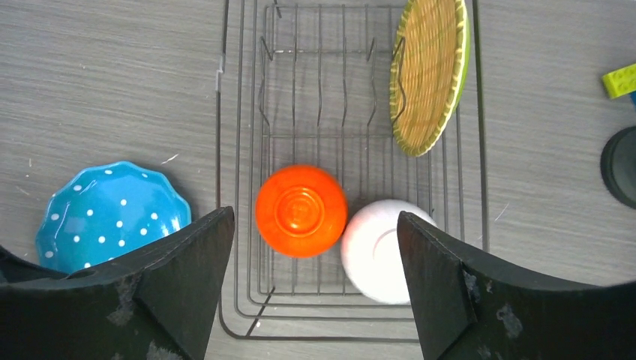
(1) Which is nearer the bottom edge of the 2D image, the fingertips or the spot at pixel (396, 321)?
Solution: The spot at pixel (396, 321).
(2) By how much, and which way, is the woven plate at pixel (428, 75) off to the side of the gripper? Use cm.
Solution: 10.7 cm right.
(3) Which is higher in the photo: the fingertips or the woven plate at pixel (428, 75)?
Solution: The woven plate at pixel (428, 75).
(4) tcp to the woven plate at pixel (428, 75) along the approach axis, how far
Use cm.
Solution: 19.4 cm.
